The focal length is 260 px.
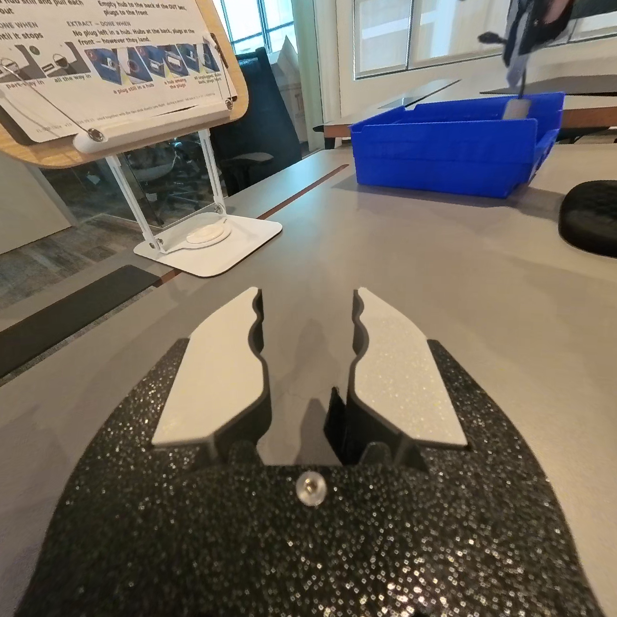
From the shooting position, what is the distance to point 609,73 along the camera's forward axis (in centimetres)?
76.2

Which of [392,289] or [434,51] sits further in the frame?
[434,51]

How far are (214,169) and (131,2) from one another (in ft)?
0.603

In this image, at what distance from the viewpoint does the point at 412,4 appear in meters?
2.851

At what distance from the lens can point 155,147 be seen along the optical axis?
2620 millimetres

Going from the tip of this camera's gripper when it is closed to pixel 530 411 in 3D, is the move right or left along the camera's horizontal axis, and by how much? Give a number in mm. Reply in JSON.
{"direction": "right", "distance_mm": 143}

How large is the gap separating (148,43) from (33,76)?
0.448ft

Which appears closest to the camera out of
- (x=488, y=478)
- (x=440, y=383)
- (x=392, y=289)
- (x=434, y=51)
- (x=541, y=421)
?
(x=488, y=478)

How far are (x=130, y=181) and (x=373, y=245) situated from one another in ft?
10.118

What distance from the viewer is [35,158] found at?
0.241 meters

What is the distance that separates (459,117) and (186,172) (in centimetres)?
312.7

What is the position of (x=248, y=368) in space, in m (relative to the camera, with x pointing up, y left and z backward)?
(-0.019, 0.019, -0.080)

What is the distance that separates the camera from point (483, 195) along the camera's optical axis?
407mm

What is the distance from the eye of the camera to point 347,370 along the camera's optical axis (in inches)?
8.25

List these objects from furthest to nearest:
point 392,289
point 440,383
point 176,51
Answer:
1. point 176,51
2. point 392,289
3. point 440,383

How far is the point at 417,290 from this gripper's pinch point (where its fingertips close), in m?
0.169

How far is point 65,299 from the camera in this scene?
1.164 ft

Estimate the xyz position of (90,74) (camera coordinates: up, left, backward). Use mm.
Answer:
(240, 224, -266)

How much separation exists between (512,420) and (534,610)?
0.164 metres

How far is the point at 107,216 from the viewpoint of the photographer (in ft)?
9.797

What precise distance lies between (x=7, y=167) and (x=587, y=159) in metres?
3.980

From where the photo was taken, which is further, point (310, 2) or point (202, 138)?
point (310, 2)

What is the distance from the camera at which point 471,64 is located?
284.2 centimetres

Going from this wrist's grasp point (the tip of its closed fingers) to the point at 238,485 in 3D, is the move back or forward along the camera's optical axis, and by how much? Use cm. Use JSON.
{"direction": "back", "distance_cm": 9.4}

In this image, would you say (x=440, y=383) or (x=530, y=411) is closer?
(x=440, y=383)

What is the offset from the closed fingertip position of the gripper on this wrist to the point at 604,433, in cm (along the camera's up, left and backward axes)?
(-8.3, -17.4, -0.9)

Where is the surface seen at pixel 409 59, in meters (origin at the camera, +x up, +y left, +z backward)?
(3.008, -1.222, -3.129)
